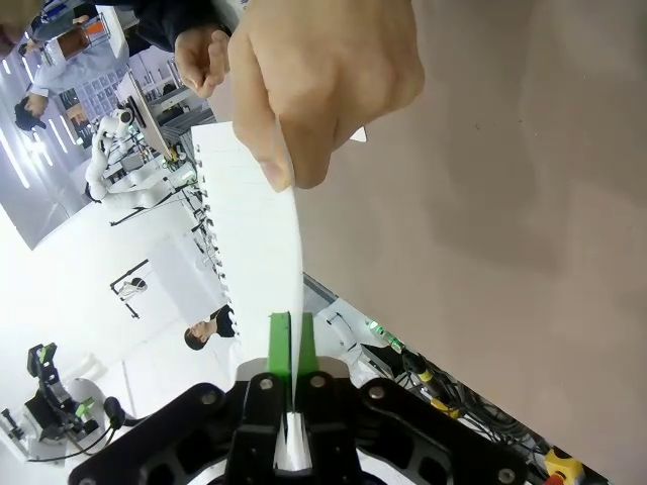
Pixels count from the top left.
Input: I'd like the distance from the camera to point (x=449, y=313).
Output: 0.415 meters.
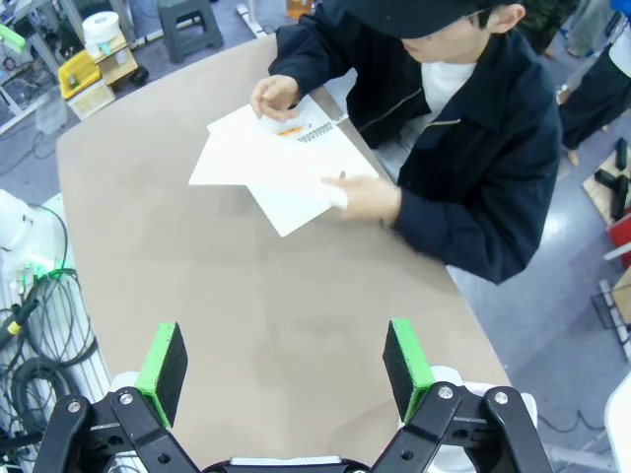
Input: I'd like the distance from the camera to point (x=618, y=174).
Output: 1.646 meters.
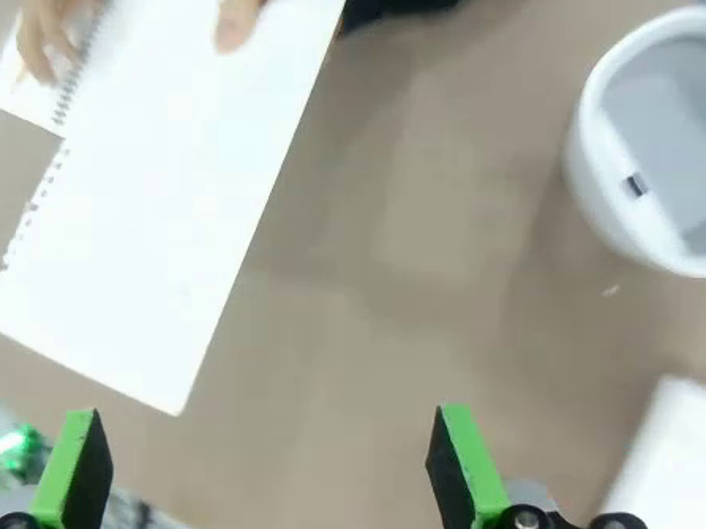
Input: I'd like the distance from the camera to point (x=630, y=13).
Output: 0.380 meters.
